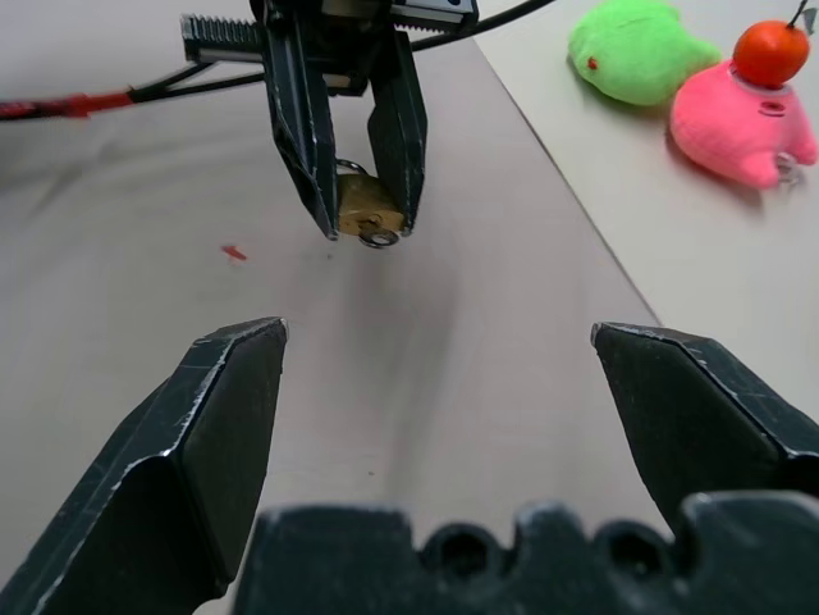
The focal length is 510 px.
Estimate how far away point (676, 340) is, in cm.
7.8
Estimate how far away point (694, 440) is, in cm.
7.1
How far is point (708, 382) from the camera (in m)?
0.07
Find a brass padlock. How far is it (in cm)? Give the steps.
Location: (371, 217)
Edge pixels: (339, 210), (397, 210)
Size in pixels = 397 - 339 = 58 px
True size ≈ 1.9 cm
Depth = focal length · true size / size in pixels = 510 · 1.9 / 58 = 16.7 cm
